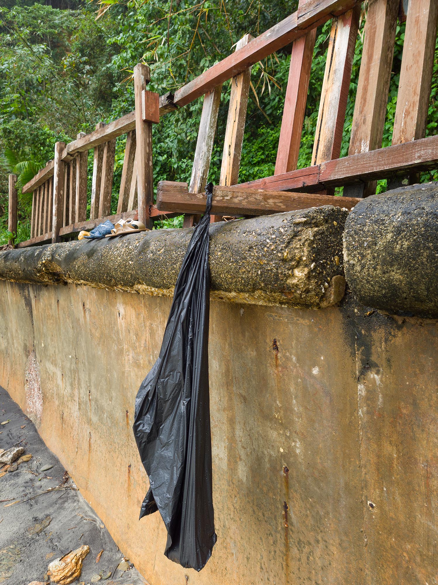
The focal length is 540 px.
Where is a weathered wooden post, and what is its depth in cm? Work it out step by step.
Position in the image: (144, 139)
Opposite edges: (142, 63), (146, 227)
Size in pixels = √((146 - 142)² + (227 - 63)²) = 164 px
Physical size ≈ 88.9 cm
Depth = focal length · physical size / size in pixels = 540 · 88.9 / 164 = 292.7 cm
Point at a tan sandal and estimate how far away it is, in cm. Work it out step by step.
Position in the image: (127, 227)
Opposite edges: (104, 236), (144, 224)
Size in pixels = √((144 - 104)² + (236 - 224)²) = 42 px
Physical size ≈ 20.9 cm
Depth = focal length · physical size / size in pixels = 540 · 20.9 / 42 = 268.7 cm
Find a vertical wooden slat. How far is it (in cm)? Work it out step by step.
Position in the image: (235, 125)
Opposite edges: (219, 220), (247, 34)
Size in pixels = √((247 - 219)² + (220 - 34)²) = 188 px
Physical size ≈ 87.5 cm
Depth = focal length · physical size / size in pixels = 540 · 87.5 / 188 = 251.3 cm
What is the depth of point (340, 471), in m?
1.740
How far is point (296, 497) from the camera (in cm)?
188.2
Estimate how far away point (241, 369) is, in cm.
208.3
